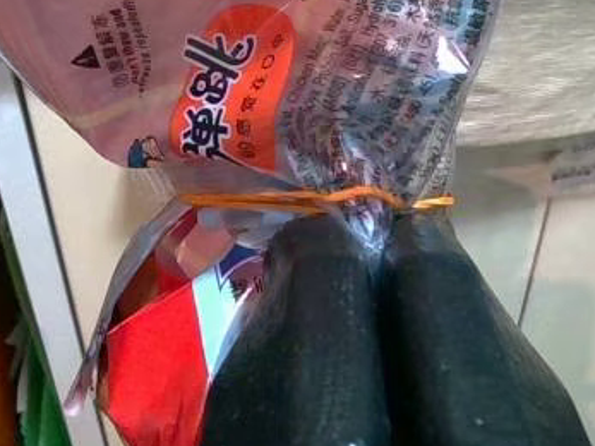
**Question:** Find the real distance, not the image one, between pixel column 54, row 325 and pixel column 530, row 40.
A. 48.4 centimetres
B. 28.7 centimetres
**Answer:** B.

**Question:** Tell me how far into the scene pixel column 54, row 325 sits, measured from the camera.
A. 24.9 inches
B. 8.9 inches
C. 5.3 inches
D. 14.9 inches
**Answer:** D.

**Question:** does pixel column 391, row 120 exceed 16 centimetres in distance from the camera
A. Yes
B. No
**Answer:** B.

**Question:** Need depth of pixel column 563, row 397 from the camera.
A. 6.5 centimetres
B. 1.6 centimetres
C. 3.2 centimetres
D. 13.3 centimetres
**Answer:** A.

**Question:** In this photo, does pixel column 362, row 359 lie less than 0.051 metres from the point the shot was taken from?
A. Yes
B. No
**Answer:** B.

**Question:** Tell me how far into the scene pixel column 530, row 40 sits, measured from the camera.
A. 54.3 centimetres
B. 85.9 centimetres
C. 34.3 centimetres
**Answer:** C.

